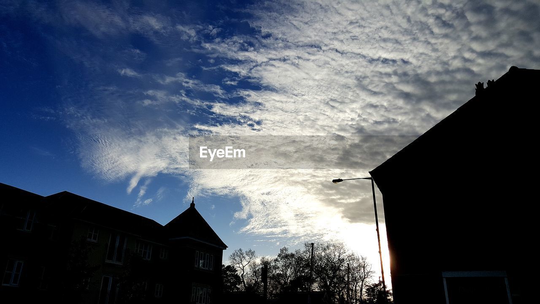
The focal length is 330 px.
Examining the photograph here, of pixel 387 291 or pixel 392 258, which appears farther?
pixel 387 291

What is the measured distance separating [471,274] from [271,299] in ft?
230

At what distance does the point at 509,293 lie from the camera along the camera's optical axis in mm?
12312

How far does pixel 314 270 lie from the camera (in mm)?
76188

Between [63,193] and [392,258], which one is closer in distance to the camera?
[392,258]

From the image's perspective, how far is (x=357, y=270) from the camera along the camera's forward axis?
257 ft

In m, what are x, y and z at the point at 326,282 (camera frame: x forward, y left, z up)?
(74.56, -12.80, -29.46)

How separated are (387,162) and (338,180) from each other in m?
5.98

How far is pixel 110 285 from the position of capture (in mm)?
30781

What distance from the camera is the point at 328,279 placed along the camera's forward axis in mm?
74812

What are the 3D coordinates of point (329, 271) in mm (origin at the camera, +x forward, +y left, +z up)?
(75562, -13553, -27250)

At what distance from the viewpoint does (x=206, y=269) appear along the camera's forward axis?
42.1 metres

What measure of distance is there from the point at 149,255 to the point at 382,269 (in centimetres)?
2710

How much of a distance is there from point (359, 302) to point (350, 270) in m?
7.74

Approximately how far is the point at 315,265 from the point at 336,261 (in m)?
4.87

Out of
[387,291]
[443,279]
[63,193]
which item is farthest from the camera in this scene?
[387,291]

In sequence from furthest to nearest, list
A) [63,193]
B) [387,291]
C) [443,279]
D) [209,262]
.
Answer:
[387,291], [209,262], [63,193], [443,279]

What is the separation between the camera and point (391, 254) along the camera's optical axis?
1598 centimetres

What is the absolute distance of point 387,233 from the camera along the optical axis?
16594 millimetres

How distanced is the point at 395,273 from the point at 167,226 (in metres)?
34.7

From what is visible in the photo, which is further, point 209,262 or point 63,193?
point 209,262

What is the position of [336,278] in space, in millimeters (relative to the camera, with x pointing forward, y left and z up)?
(74688, -15112, -28460)

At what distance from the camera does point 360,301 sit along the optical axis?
69.2 meters
